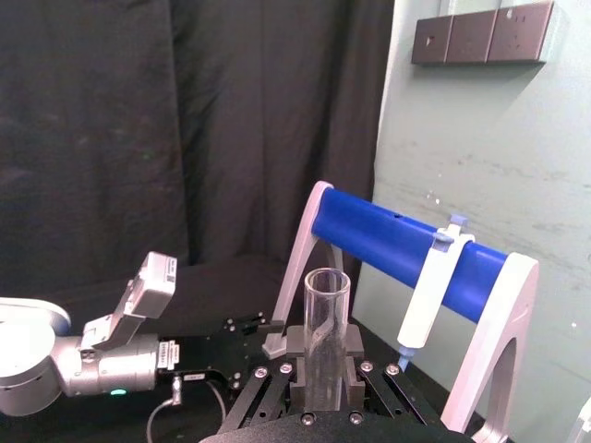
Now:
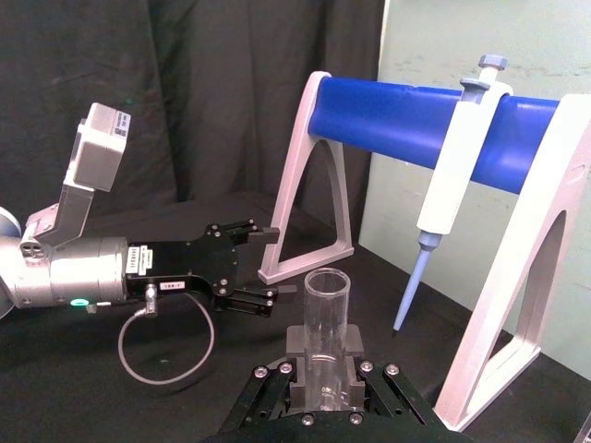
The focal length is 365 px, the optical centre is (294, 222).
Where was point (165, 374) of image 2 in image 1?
out of view
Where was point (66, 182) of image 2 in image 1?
[125, 312]
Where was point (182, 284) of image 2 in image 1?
[202, 376]
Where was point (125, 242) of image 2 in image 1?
[157, 338]
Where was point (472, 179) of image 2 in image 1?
[443, 304]
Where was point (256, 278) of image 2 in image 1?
[259, 352]
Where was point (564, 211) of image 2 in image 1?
[514, 338]
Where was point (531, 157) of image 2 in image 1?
[486, 297]
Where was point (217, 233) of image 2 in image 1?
[232, 328]
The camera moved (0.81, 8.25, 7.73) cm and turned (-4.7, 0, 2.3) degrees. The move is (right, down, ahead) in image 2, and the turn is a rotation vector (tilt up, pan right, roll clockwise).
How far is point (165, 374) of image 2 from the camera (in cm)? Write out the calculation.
Match in image 1: out of view, so can't triangulate
Estimated depth ≈ 36.6 cm
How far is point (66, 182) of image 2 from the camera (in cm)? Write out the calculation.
Match in image 1: (125, 312)
Lens distortion: small
Corrected for the turn = (125, 312) rotated by (4.7, 0, -2.3) degrees = (131, 287)
Parallax in y = 287 − 182 = 105 px
Pixels from centre = 287 − 222 = 65 px
Depth = (focal length × move down − pixels from centre × move ahead) / parallax = (365 × 8.25 − 65 × 7.73) / 105 = (3011.25 − 502.45) / 105 = 2508.8 / 105 = 23.9 cm
